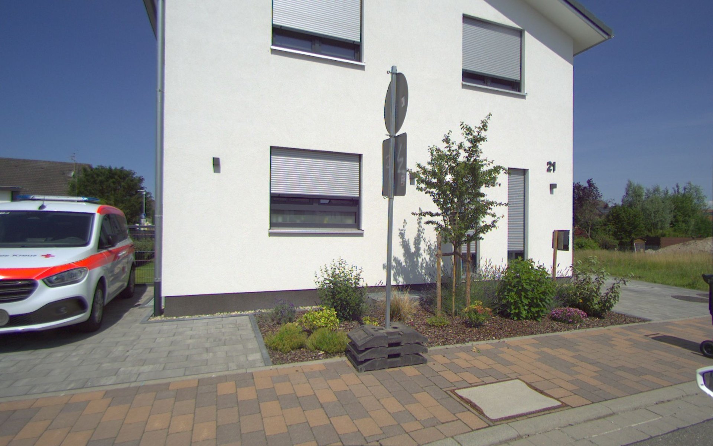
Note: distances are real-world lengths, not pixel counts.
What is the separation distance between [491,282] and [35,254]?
20.8 ft

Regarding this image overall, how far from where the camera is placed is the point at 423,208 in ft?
23.9

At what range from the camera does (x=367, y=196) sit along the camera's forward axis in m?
6.86

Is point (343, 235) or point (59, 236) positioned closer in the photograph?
point (343, 235)

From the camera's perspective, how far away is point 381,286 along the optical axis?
6.44m

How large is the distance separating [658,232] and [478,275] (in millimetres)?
59485

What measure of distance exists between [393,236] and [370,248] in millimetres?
533

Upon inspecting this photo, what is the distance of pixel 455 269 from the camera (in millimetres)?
6759

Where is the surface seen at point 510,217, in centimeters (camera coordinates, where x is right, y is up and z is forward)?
(340, 18, 823)

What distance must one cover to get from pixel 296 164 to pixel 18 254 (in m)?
3.88

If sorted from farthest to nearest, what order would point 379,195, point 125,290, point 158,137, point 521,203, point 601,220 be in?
1. point 601,220
2. point 521,203
3. point 125,290
4. point 158,137
5. point 379,195

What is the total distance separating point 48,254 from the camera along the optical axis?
4449 mm

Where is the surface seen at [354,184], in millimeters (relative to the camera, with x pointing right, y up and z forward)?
(-92, 750, 6900)

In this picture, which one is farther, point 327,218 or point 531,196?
point 531,196

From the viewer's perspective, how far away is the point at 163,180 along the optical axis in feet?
18.4

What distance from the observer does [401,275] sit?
23.4 feet

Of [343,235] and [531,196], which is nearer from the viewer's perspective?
[343,235]

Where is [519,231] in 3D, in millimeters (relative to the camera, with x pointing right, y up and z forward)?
(3664, -126, 8346)

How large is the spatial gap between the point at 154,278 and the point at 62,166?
53.5 metres

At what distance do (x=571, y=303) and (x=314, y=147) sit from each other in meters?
5.35

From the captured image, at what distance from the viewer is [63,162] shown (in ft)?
153

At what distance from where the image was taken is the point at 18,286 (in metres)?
4.09

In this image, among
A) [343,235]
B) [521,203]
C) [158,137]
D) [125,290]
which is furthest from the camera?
[521,203]
